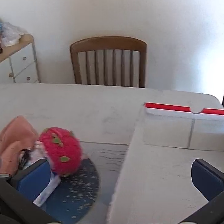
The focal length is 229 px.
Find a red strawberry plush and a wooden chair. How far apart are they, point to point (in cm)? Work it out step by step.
Red strawberry plush: at (61, 150), depth ≈ 38.1 cm
Wooden chair: at (108, 62), depth ≈ 135.6 cm
Difference across the image ≈ 34.6 cm
Depth difference = 135.6 − 38.1 = 97.5 cm
Straight-line distance = √(difference across the image² + depth difference²) = √(34.6² + 97.5²) = 103.5 cm
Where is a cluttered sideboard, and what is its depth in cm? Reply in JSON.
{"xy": [8, 62], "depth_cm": 112.3}
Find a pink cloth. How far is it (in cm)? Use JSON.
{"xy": [14, 138], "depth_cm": 42.3}
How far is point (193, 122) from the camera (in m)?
0.438
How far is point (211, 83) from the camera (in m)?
1.417
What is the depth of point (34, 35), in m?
1.388
